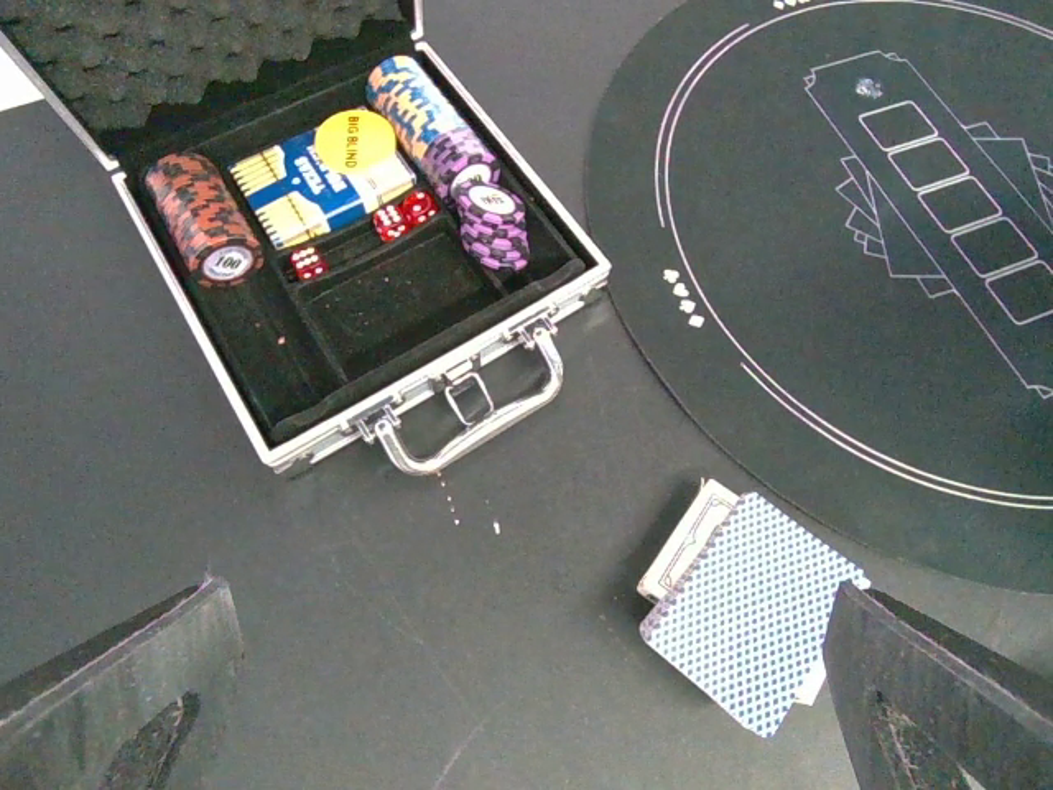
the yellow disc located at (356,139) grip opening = 4.7 cm.
